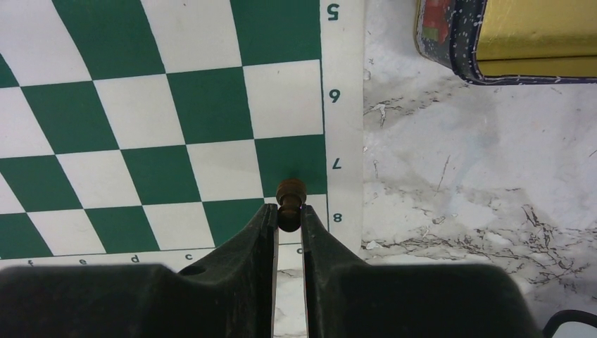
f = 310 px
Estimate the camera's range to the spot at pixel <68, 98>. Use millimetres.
about 151 mm
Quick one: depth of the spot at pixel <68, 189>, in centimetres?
about 17.8 cm
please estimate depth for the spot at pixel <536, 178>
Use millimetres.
about 172 mm
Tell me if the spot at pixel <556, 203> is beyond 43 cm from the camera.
no
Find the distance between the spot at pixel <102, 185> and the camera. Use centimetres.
about 17.6 cm
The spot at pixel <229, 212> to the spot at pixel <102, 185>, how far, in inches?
about 2.9 in
